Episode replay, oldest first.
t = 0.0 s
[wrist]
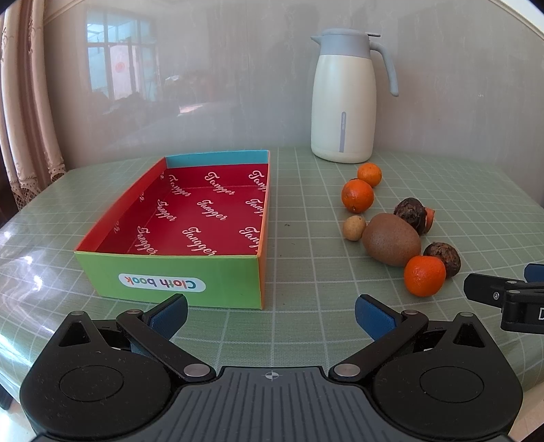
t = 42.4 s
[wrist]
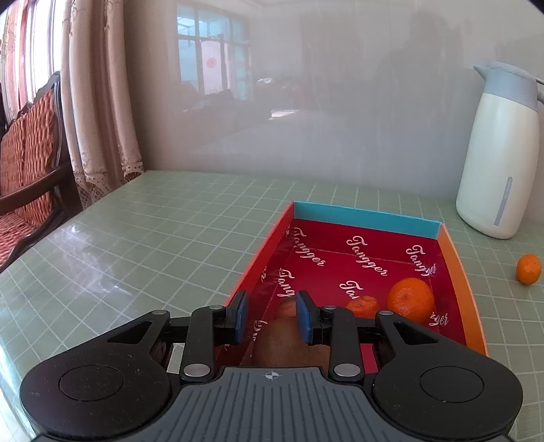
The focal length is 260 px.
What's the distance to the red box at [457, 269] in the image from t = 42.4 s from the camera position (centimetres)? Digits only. 17.0
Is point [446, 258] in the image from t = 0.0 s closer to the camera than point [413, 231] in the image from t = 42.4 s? yes
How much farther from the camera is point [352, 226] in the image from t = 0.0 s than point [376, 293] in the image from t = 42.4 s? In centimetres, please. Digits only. 3.7
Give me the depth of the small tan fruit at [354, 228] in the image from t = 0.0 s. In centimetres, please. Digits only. 26.2
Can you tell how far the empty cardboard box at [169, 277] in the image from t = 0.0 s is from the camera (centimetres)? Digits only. 18.1
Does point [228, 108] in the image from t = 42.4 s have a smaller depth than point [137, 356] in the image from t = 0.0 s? no
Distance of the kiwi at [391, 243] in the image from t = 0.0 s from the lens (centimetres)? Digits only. 21.7
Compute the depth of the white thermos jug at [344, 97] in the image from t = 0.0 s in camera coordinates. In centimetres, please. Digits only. 41.1
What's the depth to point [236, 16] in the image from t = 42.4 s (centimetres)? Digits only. 39.7
